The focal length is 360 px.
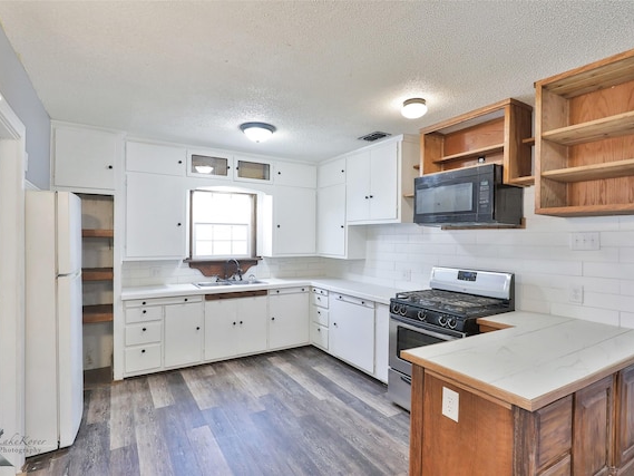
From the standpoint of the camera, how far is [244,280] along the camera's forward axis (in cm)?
444

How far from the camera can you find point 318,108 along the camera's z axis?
107 inches

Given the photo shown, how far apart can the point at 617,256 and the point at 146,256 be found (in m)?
3.91

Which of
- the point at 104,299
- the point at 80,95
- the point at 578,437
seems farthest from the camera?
the point at 104,299

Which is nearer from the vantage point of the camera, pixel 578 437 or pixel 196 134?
pixel 578 437

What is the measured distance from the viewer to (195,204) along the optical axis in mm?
4276

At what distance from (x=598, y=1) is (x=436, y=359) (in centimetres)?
165

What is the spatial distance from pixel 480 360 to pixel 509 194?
1587mm

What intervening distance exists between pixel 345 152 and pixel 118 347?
310cm

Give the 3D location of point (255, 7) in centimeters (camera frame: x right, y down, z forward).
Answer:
(-26, -100, 154)

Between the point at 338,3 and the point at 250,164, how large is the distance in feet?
9.62

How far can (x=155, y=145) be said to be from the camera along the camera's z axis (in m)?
3.69

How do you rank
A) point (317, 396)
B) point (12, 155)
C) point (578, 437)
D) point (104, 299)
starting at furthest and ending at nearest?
point (104, 299) > point (317, 396) > point (12, 155) > point (578, 437)

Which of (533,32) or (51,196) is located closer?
(533,32)

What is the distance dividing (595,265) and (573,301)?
283 millimetres

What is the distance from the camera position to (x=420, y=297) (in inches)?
117

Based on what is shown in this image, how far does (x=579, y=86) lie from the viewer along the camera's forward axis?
2.20m

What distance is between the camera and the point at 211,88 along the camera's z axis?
7.77ft

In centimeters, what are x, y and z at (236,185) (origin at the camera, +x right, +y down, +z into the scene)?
(-95, -62, 420)

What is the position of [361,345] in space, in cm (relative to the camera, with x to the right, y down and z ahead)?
(45, 107, 356)

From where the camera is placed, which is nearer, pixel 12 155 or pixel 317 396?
pixel 12 155

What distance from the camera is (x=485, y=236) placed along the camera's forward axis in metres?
3.03

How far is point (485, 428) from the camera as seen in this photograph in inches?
53.9
